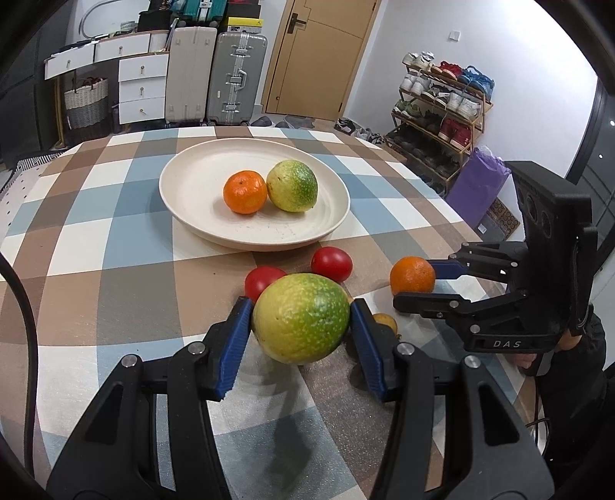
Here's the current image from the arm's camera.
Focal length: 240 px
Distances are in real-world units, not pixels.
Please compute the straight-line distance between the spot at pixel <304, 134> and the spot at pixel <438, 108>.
Around 132.4 centimeters
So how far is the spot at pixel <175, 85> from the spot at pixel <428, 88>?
Around 170.5 centimeters
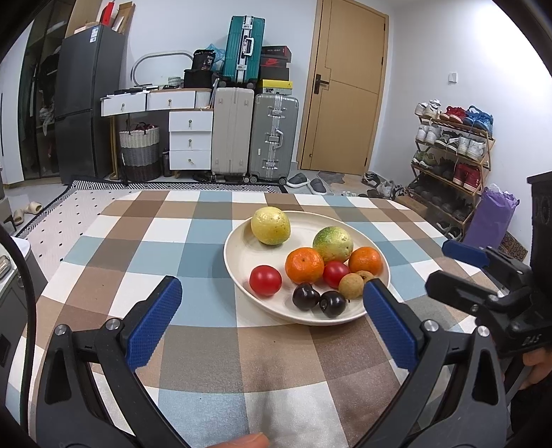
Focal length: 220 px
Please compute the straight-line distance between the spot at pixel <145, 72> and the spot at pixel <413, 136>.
Around 262.0 centimeters
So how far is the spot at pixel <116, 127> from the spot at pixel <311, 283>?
Around 204.6 centimeters
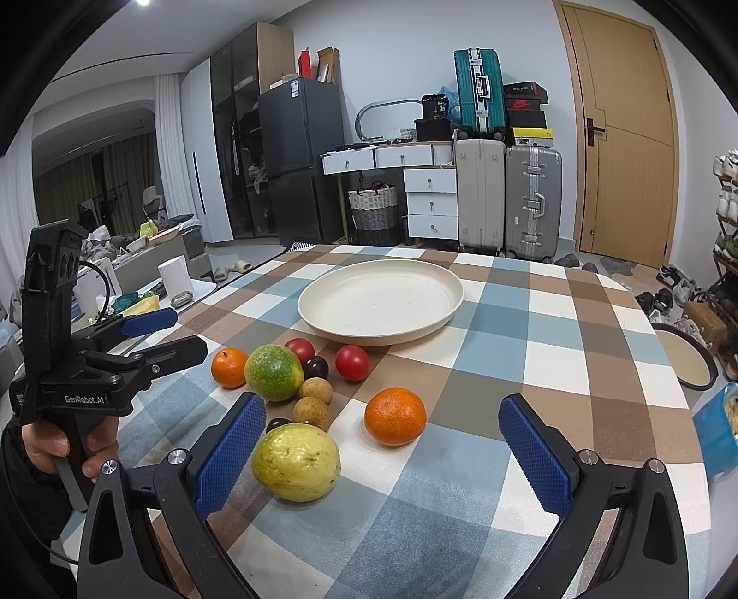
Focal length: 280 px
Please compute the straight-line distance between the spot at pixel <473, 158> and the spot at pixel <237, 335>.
Around 162.9 centimeters
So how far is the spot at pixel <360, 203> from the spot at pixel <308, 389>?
Around 185.9 centimeters
